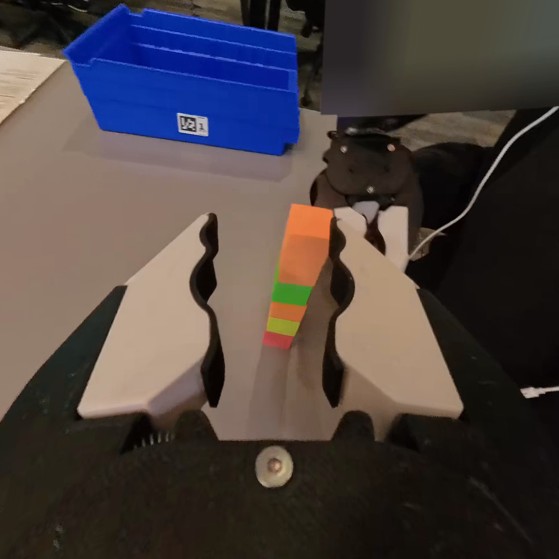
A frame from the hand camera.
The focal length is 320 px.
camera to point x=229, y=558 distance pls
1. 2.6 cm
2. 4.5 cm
2. 4.5 cm
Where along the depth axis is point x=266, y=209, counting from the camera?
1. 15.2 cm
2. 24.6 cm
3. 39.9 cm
3. 39.9 cm
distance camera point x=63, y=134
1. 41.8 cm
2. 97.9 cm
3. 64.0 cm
1. 41.8 cm
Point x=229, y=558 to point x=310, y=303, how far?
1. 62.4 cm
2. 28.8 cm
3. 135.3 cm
2. 28.8 cm
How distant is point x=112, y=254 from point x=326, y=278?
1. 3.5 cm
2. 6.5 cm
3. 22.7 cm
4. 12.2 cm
3. 22.7 cm
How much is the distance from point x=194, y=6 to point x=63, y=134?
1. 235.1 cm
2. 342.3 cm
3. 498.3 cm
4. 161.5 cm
2. 342.3 cm
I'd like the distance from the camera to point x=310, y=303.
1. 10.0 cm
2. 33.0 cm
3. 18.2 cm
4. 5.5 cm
2. 33.0 cm
